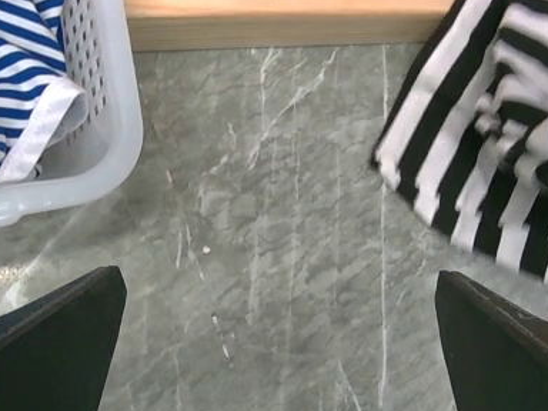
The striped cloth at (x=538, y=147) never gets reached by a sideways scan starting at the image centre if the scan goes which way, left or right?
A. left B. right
A
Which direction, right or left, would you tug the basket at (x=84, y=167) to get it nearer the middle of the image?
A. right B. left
A
